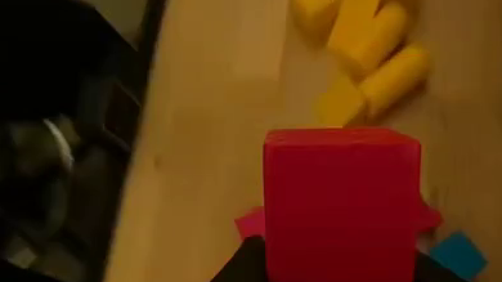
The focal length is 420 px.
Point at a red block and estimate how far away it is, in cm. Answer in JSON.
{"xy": [341, 173], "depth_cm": 7.6}
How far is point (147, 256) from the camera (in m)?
0.338
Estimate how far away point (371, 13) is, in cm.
35.3
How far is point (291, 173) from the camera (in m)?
0.077
